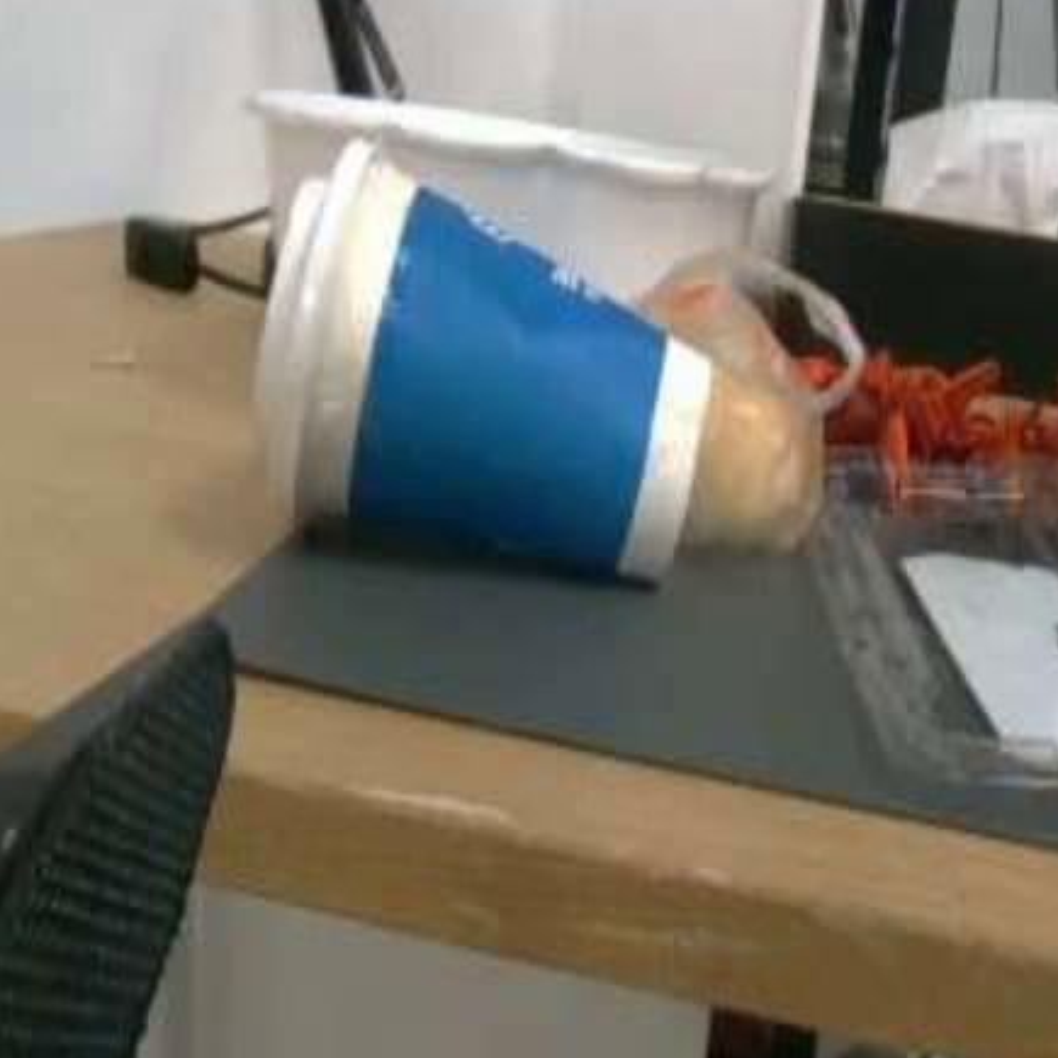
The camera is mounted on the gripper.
If you measured the blue paper cup with a tape, what would you get along its longest side? 123 mm
